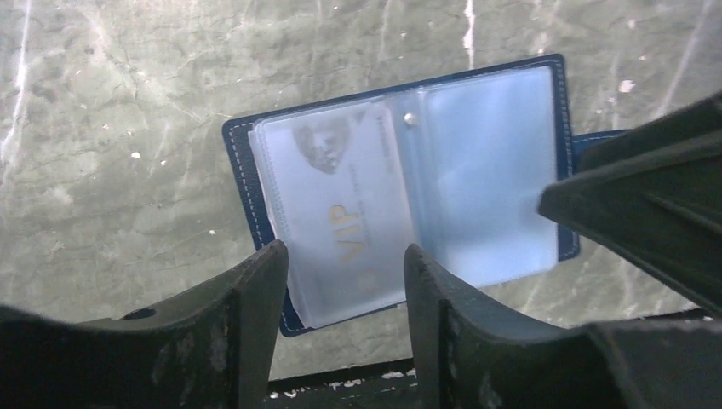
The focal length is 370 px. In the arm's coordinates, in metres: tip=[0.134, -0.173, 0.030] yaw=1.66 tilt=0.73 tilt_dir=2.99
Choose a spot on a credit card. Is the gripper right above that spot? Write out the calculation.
Credit card: at (341, 205)
Where the gripper would land: (338, 238)
Offset right in the picture ≈ 0.001 m
Offset up in the picture ≈ 0.016 m
Picture right, in the arm's axes = (cos(yaw), sin(yaw)) = (cos(1.66), sin(1.66)) = (-0.089, 0.996)
Picture up, in the arm's axes = (-sin(yaw), cos(yaw)) = (-0.996, -0.089)
Move = offset right × picture right + offset up × picture up = 0.001 × (-0.089, 0.996) + 0.016 × (-0.996, -0.089) = (-0.016, 0.000) m
New position = tip + move = (0.134, -0.173) + (-0.016, 0.000) = (0.118, -0.173) m
Distance to move = √((-0.016)² + 0.000²) = 0.016 m
Lined up (within 0.02 m)? 0.016 < 0.02, so yes
